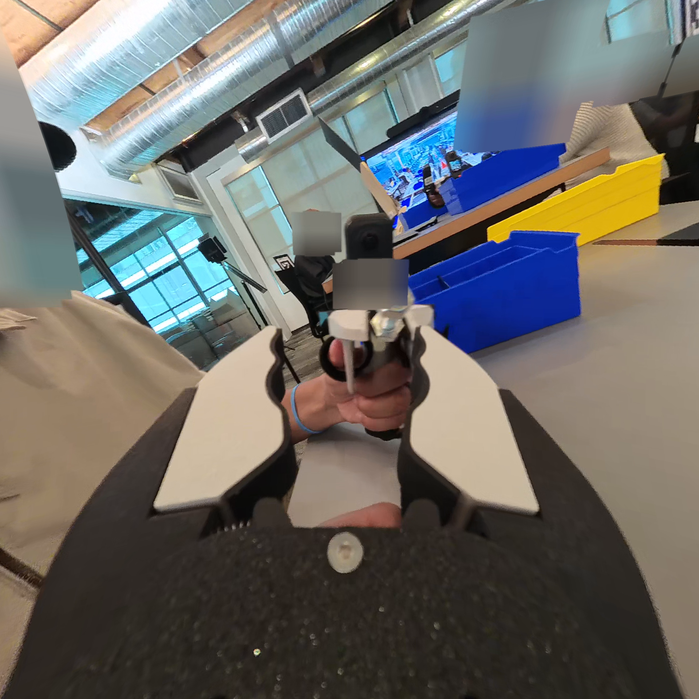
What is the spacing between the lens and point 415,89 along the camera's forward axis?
13.487ft

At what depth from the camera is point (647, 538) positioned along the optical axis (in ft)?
0.51

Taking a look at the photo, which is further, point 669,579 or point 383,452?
point 383,452

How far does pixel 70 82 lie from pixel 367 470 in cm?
344.2

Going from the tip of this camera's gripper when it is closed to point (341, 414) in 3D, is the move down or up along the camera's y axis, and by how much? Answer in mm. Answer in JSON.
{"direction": "down", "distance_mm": 78}

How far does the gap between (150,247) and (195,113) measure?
2.37 m

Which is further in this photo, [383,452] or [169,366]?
[169,366]

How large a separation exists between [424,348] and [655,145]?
171.0cm

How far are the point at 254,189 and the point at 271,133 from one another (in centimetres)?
108.0

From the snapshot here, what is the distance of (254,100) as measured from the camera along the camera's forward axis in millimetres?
3772

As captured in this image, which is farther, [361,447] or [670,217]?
[670,217]

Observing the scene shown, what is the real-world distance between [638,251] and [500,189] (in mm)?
479

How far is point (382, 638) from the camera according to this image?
4.1 cm

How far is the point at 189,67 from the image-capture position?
2973 mm

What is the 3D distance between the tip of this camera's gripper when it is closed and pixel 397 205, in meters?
1.21

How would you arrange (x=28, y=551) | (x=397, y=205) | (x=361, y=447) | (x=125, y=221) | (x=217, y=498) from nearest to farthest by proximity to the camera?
(x=217, y=498), (x=28, y=551), (x=361, y=447), (x=397, y=205), (x=125, y=221)

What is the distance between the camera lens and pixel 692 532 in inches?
5.90

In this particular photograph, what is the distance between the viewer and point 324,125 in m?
1.12

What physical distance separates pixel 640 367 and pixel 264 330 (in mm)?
324

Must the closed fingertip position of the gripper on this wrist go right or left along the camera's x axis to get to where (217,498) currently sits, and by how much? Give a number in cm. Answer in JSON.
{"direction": "left", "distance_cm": 2.7}

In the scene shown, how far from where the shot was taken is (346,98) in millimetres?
4067

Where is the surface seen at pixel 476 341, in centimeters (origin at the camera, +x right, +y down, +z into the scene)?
(17.5, -1.1, 40.4)

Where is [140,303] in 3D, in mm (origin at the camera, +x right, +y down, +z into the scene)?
(-3292, -719, 4616)

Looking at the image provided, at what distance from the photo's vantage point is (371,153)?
11.600ft

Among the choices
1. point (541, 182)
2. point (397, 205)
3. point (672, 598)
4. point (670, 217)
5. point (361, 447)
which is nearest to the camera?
point (672, 598)

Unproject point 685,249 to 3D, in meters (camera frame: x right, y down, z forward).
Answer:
(0.466, -0.139, 0.406)

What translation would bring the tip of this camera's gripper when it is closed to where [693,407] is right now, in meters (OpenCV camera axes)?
(0.243, 0.050, 0.063)
